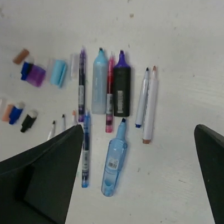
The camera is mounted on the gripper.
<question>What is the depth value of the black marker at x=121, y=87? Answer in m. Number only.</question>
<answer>0.320</answer>
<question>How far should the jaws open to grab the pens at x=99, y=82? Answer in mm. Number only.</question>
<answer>21</answer>
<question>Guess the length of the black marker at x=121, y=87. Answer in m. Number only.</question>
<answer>0.098</answer>
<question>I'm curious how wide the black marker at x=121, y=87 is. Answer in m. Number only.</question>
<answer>0.025</answer>
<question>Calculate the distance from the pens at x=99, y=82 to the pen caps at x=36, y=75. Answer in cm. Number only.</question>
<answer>11.9</answer>
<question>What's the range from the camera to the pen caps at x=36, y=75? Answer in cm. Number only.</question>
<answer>36.6</answer>
